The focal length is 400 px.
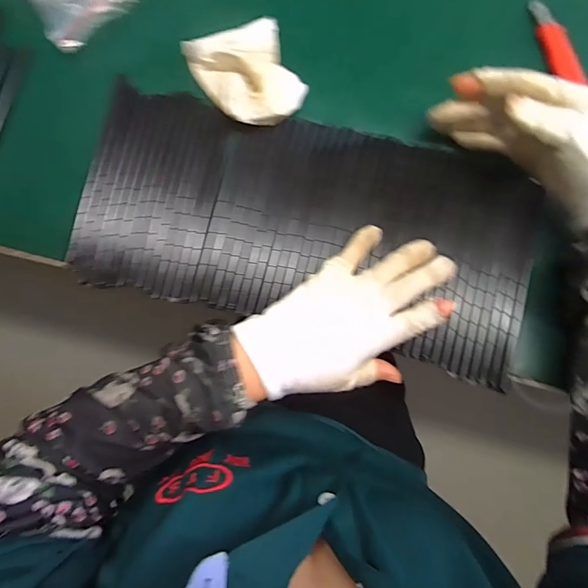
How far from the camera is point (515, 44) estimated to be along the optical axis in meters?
0.345

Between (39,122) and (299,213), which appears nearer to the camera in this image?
(299,213)

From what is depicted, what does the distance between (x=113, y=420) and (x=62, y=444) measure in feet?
0.107

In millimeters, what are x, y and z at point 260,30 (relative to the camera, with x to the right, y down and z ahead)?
(-29, -224, 338)

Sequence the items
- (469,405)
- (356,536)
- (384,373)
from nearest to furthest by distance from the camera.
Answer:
(356,536), (384,373), (469,405)

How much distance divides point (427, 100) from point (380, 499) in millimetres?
318

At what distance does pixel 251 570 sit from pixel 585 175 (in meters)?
0.302

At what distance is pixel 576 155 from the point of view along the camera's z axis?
25.1 cm

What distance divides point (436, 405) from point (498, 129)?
87.2 centimetres

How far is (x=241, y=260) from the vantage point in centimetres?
33.0

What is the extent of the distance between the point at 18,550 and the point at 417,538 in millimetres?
225

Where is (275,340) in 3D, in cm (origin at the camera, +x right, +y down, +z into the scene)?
(-1.3, 3.3, 28.2)

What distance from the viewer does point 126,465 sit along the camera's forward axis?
0.275 m

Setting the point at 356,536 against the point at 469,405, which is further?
the point at 469,405

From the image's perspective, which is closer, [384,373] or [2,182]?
[384,373]

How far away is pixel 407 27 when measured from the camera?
35.7cm

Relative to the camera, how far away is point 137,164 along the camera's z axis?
0.343 m

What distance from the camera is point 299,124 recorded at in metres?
0.339

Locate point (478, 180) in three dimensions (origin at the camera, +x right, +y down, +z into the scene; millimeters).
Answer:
(152, -93, 331)

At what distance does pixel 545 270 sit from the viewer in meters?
0.332

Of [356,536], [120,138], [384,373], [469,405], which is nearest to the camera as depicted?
[356,536]

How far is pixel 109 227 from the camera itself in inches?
13.21
